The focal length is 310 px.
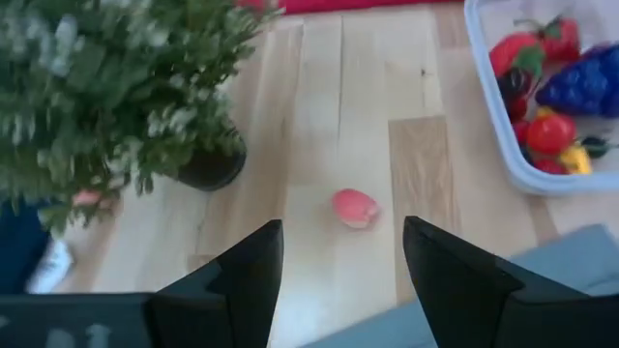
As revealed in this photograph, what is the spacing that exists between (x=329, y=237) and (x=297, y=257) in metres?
0.029

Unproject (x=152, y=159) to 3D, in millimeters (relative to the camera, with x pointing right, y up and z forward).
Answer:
(-90, 10, 175)

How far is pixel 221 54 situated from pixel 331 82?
15.1 centimetres

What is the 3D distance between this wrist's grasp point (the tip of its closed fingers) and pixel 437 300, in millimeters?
38

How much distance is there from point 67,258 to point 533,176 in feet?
1.262

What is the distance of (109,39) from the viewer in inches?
5.86

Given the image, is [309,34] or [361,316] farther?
[309,34]

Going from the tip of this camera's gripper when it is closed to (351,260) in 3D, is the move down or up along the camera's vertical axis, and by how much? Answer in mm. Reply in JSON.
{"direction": "down", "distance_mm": 41}

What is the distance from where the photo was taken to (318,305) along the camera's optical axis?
21.8cm

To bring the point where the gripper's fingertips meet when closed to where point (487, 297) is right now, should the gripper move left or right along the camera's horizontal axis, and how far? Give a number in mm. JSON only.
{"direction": "right", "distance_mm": 25}

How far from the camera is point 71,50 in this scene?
14.4 cm

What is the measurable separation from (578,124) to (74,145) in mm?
304

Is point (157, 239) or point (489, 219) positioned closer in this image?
point (489, 219)

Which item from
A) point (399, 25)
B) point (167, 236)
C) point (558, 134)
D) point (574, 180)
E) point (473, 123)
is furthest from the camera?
point (399, 25)

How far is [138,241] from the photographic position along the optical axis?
0.937ft

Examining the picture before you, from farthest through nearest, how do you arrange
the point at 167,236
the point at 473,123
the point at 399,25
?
the point at 399,25, the point at 167,236, the point at 473,123

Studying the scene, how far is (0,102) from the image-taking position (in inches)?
5.80

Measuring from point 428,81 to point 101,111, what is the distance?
246 mm

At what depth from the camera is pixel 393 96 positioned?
279mm

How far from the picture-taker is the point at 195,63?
0.553 feet

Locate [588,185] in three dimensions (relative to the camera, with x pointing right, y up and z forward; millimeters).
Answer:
(141, -4, 159)

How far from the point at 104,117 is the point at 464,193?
229 mm

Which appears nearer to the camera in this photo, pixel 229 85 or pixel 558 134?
pixel 558 134

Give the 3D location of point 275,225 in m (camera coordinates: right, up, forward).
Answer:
(-0.012, -0.016, 0.101)

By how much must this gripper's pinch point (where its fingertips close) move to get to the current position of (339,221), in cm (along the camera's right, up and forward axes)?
(1.1, -1.5, 13.1)

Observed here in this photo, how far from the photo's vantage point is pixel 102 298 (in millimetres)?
35

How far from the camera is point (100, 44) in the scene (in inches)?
5.82
